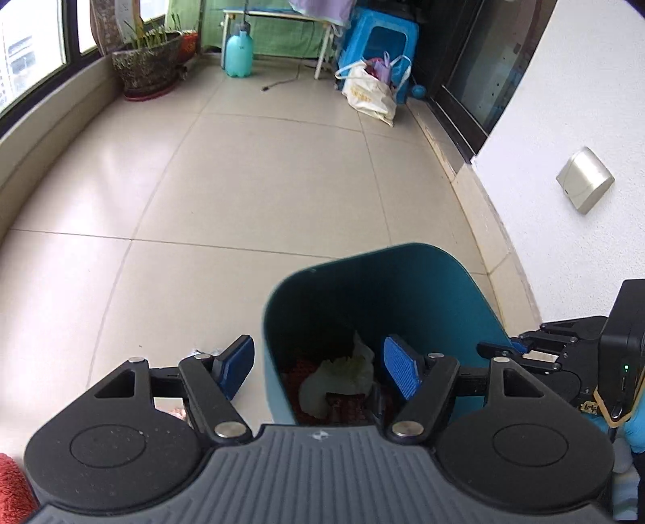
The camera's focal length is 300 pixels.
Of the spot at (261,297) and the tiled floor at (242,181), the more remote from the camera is the tiled floor at (242,181).
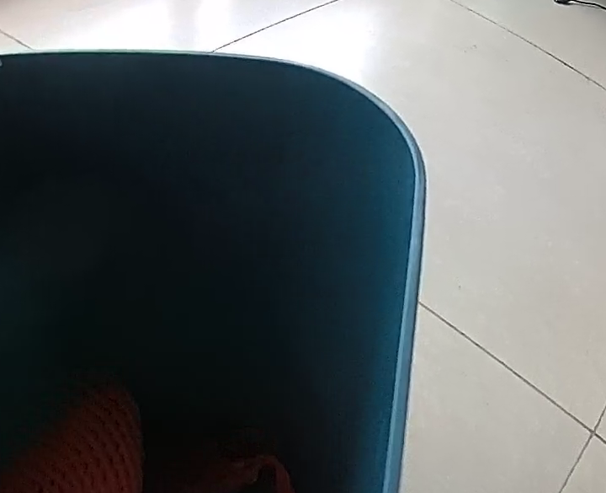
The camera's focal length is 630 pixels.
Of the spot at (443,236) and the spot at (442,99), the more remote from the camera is the spot at (442,99).
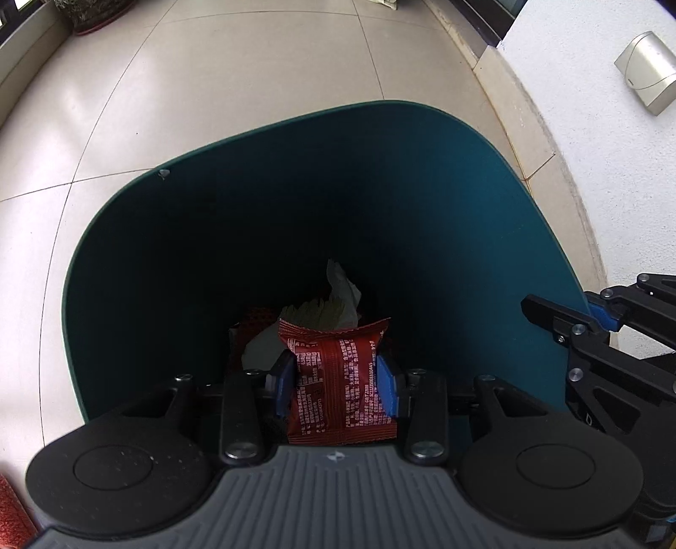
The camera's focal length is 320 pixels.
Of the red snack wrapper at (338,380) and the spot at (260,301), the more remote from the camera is the spot at (260,301).
